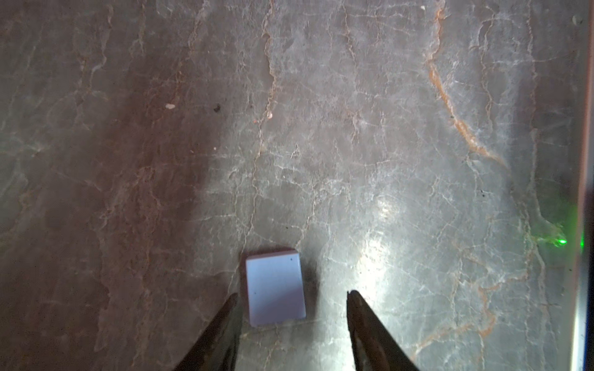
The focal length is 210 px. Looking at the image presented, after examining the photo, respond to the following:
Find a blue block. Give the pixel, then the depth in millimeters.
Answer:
[274,287], 107 millimeters

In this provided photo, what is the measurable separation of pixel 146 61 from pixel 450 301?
0.789 feet

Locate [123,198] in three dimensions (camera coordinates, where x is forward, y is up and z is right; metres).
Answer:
(0.124, -0.008, -0.102)

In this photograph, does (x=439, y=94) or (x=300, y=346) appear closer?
(x=300, y=346)

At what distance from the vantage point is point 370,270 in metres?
0.12

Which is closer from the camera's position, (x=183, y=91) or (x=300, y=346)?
(x=300, y=346)

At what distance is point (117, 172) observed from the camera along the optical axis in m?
0.13

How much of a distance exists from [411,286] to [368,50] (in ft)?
0.49

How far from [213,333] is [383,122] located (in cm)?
14.1

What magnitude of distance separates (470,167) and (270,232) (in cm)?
13.8

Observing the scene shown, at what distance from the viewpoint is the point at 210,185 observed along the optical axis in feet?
0.42

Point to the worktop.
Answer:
[385,128]

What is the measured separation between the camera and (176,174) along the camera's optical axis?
5.05 inches

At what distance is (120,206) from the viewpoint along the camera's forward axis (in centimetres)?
12.4

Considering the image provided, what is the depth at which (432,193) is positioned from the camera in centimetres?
13.5

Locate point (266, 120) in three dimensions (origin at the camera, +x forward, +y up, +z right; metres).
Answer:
(0.137, 0.039, -0.018)

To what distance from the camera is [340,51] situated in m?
0.15

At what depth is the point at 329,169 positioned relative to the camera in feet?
0.44
